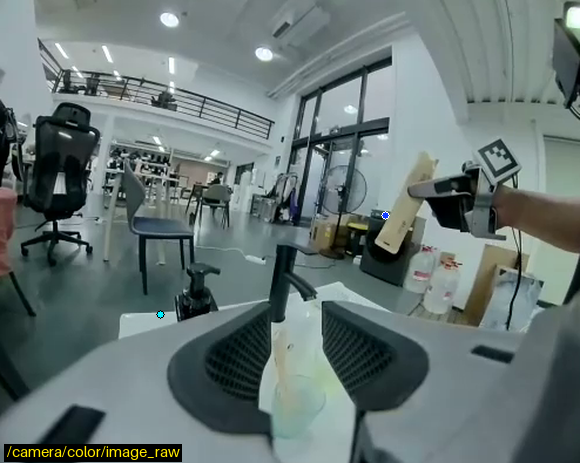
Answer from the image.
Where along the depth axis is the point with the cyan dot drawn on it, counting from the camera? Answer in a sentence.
From the look of it, the point with the cyan dot drawn on it is 0.29 m from the camera.
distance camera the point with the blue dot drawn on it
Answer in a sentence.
The distance between the lens and the point with the blue dot drawn on it is 1.97 m.
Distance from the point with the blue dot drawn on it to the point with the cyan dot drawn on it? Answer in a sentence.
The 3D distance between the point with the cyan dot drawn on it and the point with the blue dot drawn on it comes to 2.23 m.
